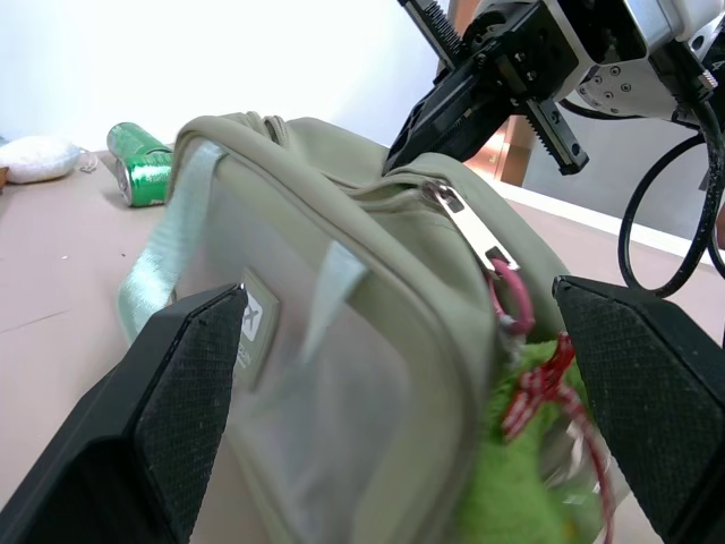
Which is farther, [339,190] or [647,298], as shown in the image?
[339,190]

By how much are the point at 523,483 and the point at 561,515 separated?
0.059ft

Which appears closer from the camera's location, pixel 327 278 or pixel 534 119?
pixel 327 278

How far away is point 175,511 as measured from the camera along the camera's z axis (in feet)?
0.21

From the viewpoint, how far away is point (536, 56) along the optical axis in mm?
194

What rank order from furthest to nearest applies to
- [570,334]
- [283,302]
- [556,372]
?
[283,302], [556,372], [570,334]

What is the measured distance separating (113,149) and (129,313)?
1.468 ft

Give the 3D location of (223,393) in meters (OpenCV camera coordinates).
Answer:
(-0.026, 0.023, 0.085)

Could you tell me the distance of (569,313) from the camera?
3.79 inches

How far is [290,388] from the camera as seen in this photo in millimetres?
179

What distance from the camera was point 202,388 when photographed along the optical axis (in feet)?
0.25

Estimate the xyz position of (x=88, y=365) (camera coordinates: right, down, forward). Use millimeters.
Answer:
(-169, 59, 273)

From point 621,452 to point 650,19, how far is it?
0.17 m

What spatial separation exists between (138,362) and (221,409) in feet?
0.07

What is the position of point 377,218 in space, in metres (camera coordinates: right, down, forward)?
(0.005, -0.018, 0.152)

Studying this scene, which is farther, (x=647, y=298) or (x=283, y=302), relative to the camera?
(x=283, y=302)

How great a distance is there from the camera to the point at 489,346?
11.9cm

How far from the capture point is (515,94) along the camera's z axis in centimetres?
20.5

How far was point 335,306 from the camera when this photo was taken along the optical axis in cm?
14.4

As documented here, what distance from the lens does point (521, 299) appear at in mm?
133

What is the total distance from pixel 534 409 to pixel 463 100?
0.444 feet

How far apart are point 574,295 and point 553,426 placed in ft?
0.18

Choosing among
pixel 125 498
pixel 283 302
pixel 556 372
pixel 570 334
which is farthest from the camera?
pixel 283 302
